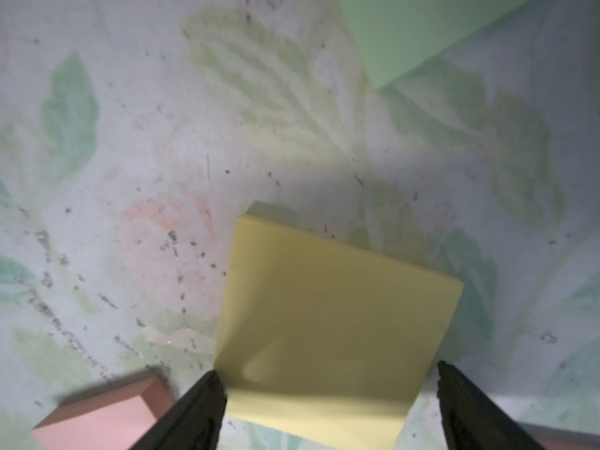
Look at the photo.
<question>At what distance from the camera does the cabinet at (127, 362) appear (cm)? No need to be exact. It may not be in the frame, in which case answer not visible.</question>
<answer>not visible</answer>
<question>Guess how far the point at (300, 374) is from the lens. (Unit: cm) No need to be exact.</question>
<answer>Around 9 centimeters</answer>
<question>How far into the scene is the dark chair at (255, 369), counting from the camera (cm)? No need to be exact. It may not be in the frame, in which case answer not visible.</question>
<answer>not visible</answer>
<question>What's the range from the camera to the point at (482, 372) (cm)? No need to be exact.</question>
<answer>Around 9 centimeters</answer>
